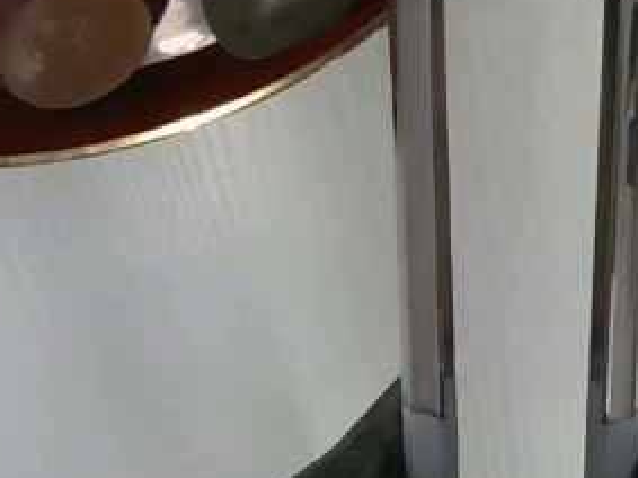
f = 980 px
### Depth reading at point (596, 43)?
24.7 cm

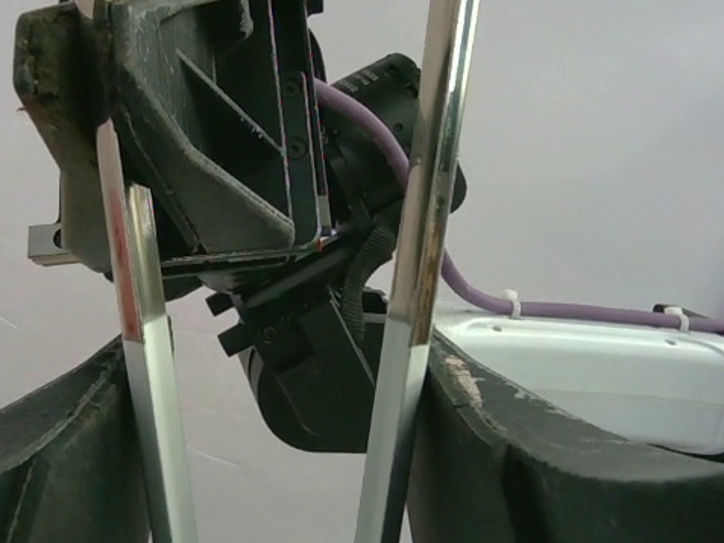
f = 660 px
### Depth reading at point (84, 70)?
8.9 cm

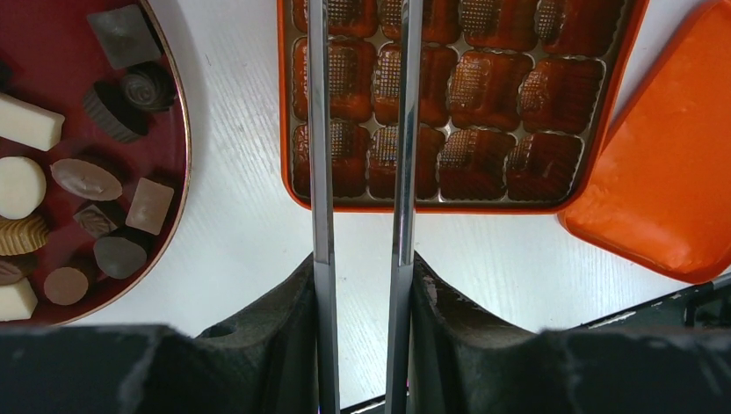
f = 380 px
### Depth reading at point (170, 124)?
23.2 cm

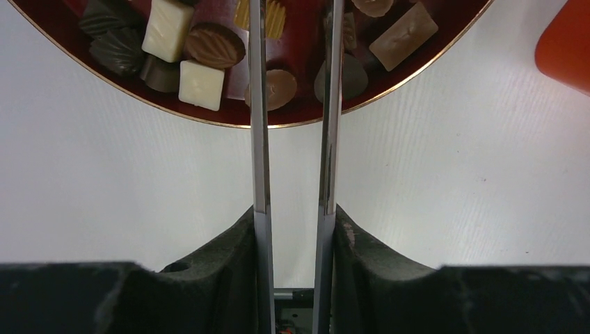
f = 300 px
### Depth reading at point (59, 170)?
25.6 cm

